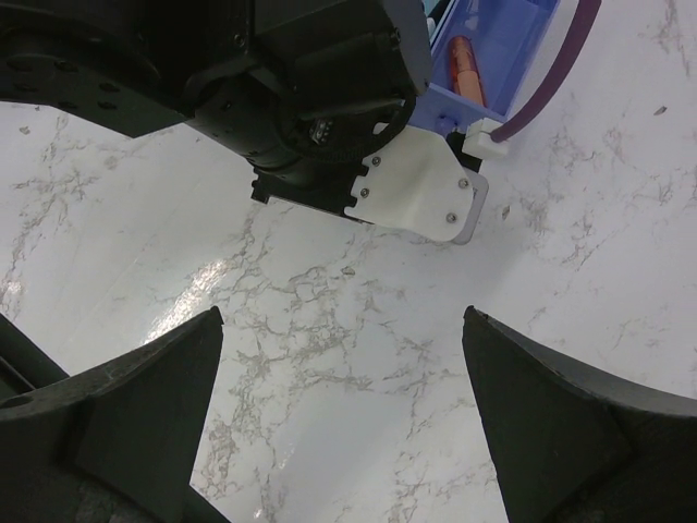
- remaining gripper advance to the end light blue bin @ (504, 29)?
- 34.3 centimetres.
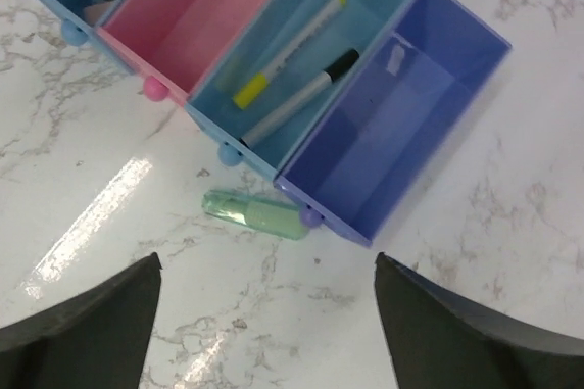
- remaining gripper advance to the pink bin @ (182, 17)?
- 25.1 centimetres.
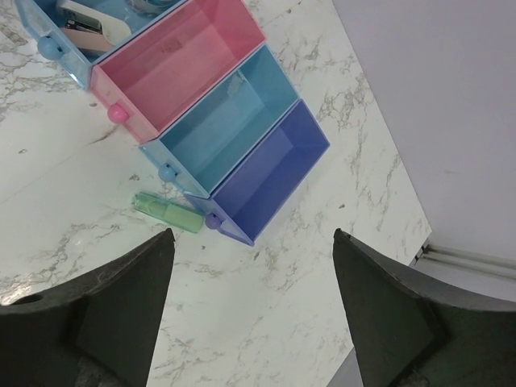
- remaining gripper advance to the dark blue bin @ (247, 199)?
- 18.6 centimetres.
